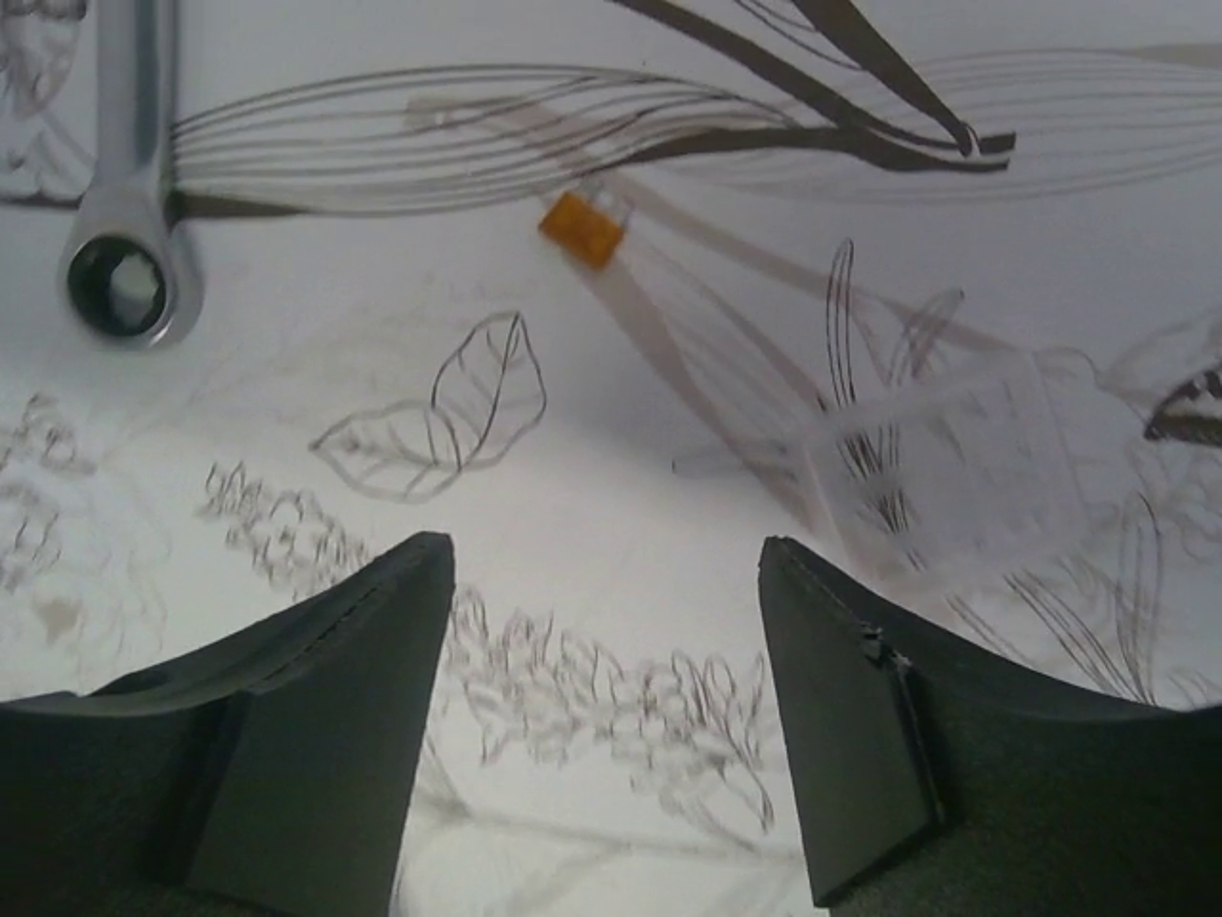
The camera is 19.6 cm above the table.
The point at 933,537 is 0.0 cm above the table.
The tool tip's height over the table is 5.1 cm.
